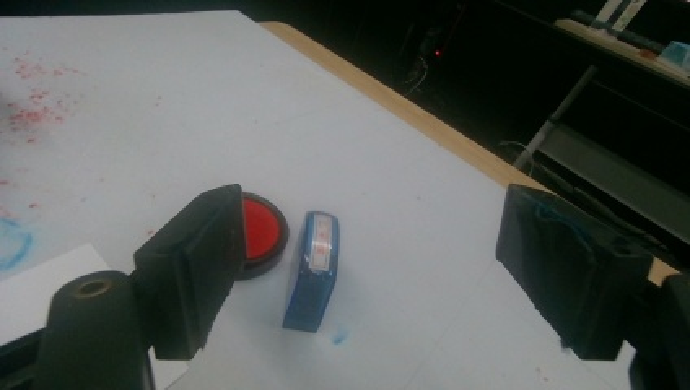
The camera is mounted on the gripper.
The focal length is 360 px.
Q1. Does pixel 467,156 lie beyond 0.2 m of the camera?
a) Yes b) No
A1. a

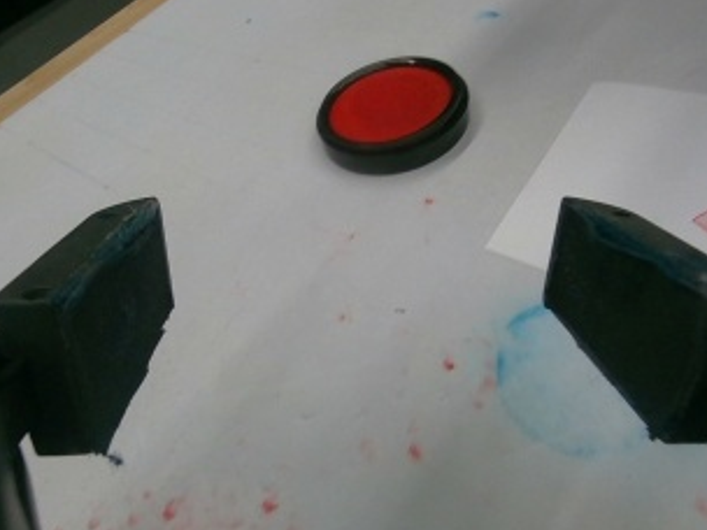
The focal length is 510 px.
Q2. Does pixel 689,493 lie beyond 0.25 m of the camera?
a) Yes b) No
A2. b

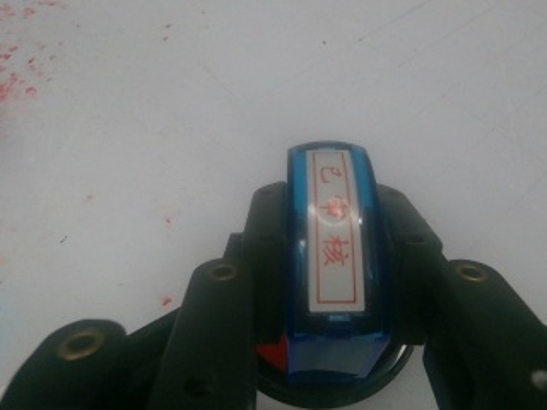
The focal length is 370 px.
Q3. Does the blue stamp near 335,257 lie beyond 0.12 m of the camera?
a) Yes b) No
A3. b

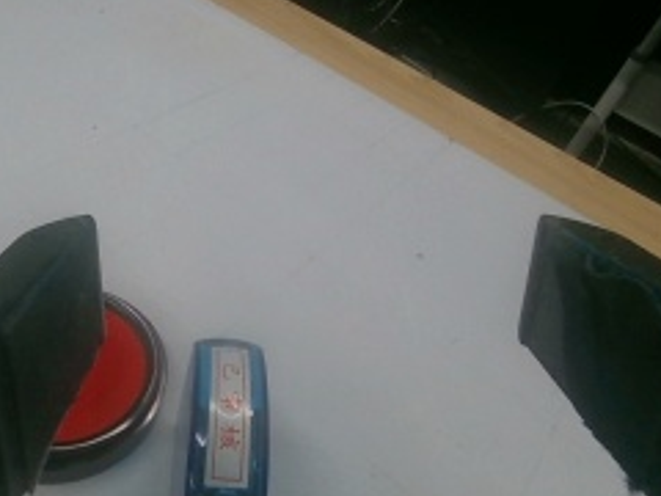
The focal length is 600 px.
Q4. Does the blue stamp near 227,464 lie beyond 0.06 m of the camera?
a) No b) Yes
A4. b

